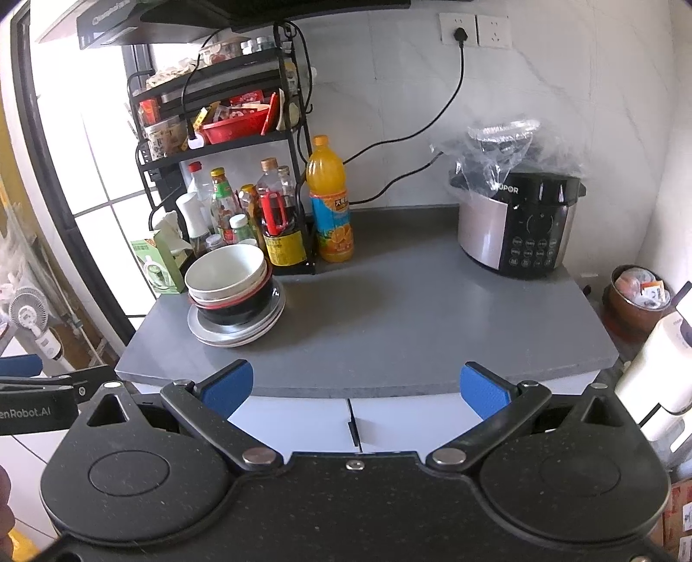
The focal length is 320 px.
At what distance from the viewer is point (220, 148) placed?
0.607m

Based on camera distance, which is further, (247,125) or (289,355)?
(247,125)

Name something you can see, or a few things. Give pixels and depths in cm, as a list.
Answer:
- orange juice bottle [330, 201]: 64.2 cm

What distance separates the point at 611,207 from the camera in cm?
77.2

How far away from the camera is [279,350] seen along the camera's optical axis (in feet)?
1.719

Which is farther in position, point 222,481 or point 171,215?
point 171,215

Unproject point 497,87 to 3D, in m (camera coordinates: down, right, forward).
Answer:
(-0.481, 0.351, 0.628)

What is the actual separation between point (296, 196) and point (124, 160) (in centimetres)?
66.7

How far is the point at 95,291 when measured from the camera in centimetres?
104.4

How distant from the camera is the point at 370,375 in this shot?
1.517 feet

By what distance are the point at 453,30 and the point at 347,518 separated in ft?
2.761

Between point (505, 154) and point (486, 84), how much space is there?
309 millimetres

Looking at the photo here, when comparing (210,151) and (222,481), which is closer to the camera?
(222,481)

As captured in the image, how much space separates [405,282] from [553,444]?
1.942ft

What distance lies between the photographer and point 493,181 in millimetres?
500

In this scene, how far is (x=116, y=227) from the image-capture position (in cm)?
90.9

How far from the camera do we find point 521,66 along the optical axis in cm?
58.5

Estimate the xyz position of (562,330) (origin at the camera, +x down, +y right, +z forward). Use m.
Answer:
(0.081, 0.363, 0.474)
